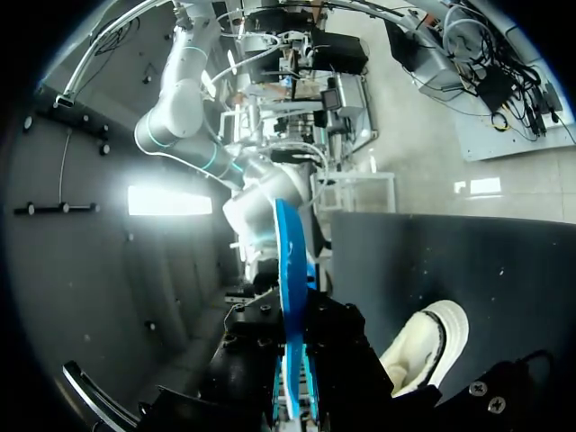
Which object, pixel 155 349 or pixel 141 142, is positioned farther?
pixel 155 349

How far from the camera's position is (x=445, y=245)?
0.578 ft

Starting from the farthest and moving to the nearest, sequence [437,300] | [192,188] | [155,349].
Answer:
[192,188]
[155,349]
[437,300]

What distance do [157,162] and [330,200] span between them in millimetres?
3001

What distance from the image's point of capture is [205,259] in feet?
14.90

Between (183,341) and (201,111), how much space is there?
389.2cm

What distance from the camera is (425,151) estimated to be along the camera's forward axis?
36.42 inches

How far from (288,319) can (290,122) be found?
150.91 inches

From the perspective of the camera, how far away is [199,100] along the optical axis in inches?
13.48

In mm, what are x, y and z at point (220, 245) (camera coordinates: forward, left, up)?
(5294, 2147, -684)

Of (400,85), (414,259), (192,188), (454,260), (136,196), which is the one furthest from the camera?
(192,188)

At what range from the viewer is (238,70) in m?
4.02

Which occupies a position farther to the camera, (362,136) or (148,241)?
(148,241)

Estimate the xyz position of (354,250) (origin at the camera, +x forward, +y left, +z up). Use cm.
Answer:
(51.4, -17.0, -8.1)

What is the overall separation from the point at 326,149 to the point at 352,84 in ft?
5.30

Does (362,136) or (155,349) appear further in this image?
(155,349)

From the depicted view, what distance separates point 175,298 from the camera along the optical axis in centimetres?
286.1

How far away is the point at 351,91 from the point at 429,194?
123.4 cm

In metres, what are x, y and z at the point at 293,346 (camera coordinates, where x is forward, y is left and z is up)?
(0.086, 0.000, -0.066)

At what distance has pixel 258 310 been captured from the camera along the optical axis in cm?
8.1

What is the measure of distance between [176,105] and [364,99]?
1.78 metres

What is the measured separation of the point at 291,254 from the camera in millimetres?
89

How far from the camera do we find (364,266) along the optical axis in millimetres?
436
